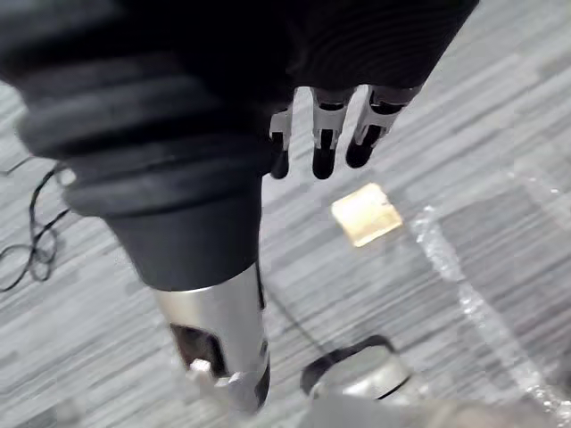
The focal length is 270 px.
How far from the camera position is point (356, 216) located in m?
0.595

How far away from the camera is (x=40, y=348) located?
651 millimetres

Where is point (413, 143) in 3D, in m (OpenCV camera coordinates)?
(0.305, -0.181, 0.606)

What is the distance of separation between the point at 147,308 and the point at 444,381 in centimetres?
61.9

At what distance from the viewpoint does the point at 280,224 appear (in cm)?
62.4

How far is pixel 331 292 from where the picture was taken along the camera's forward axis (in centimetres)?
55.8

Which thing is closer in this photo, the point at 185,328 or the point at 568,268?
the point at 185,328

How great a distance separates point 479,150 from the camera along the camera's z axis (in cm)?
56.5

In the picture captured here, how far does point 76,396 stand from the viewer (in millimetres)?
600

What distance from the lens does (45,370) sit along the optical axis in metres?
0.632

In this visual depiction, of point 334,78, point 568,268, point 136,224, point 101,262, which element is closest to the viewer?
point 136,224

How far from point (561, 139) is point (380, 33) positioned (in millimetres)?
736

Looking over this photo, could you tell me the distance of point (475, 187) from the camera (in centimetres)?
55.1

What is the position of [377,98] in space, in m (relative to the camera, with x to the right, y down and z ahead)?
(0.044, -0.054, 0.117)

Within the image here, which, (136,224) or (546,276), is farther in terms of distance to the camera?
(546,276)

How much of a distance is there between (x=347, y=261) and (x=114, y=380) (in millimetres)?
573

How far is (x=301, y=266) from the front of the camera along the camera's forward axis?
58.7 centimetres

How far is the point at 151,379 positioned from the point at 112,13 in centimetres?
69.8

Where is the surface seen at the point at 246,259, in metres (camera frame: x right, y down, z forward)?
(-0.007, 0.008, 0.057)

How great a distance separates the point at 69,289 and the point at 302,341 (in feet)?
1.946

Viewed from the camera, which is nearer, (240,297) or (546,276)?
(240,297)

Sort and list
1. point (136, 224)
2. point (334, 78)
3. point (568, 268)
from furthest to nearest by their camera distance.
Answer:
point (568, 268) → point (334, 78) → point (136, 224)

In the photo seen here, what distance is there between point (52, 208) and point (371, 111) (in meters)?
0.897
